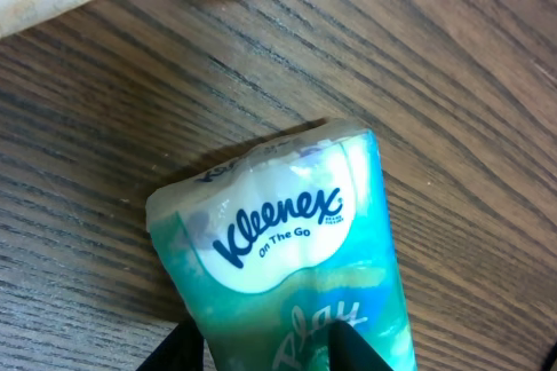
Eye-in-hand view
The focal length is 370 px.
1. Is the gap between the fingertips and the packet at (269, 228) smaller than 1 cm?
No
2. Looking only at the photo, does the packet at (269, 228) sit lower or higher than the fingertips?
Higher
